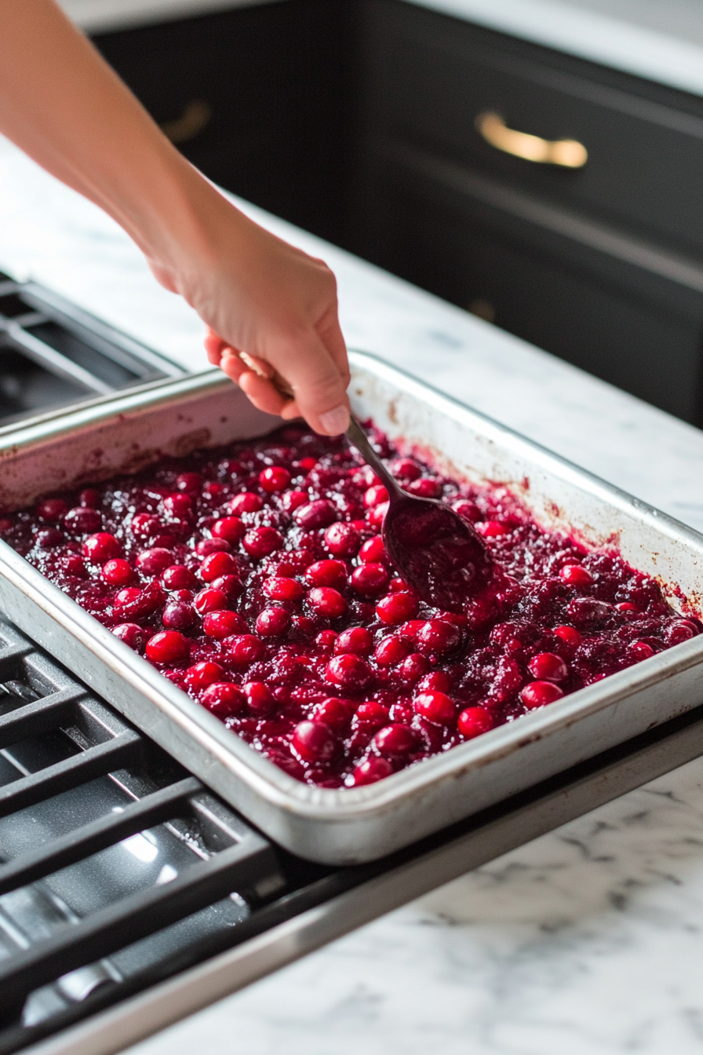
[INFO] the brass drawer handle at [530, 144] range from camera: 6.0 ft
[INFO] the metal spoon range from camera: 3.6 ft
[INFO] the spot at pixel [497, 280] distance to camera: 6.3 ft
